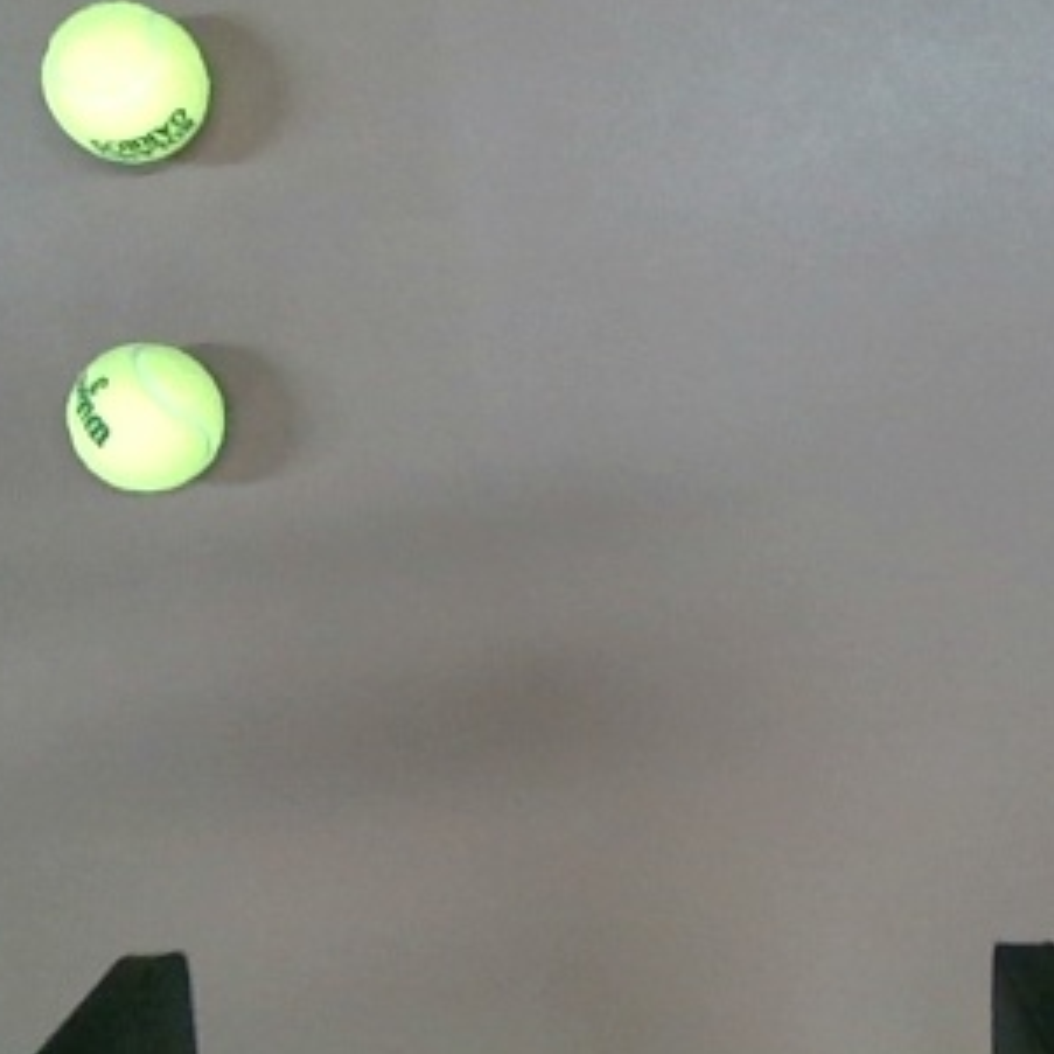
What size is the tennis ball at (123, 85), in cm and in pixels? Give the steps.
True size ≈ 6.5 cm
Opposite edges: (91, 151), (158, 16)
Size in the image = √((158 - 91)² + (151 - 16)²) = 151 px
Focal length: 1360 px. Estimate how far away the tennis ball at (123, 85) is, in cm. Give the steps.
Depth = focal length · true size / size in the image = 1360 · 6.5 / 151 = 58.5 cm
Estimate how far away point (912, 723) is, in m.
0.672
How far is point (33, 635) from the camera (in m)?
0.670
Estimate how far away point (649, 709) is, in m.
0.673
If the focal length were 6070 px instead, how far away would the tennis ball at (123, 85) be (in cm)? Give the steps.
Depth = focal length · true size / size in the image = 6070 · 6.5 / 151 = 261.3 cm
